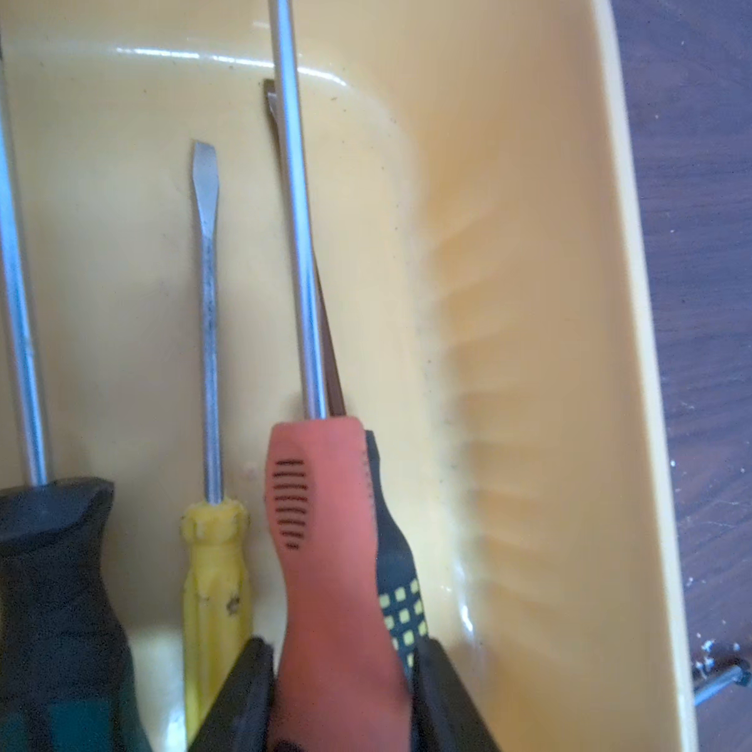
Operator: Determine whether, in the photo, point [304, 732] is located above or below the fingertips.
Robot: below
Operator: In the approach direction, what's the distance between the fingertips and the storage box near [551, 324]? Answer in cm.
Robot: 4.2 centimeters
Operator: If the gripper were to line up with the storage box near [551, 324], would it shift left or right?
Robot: right
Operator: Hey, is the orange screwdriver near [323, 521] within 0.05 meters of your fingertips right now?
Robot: yes
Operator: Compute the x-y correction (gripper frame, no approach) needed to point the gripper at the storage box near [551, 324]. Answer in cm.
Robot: right by 5.4 centimeters / up by 5.7 centimeters
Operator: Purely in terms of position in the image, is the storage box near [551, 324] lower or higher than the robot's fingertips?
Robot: higher
